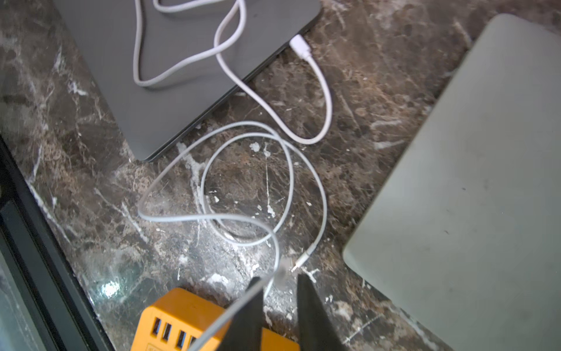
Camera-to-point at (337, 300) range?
~6.2 in
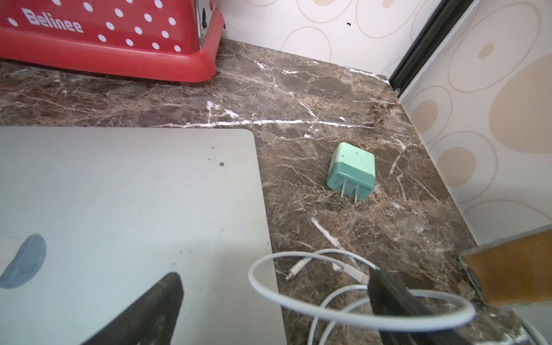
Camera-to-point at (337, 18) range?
~13.8 in
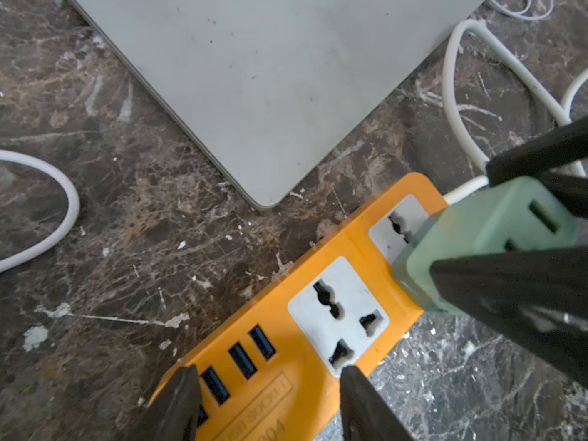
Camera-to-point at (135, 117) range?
~5.7 in
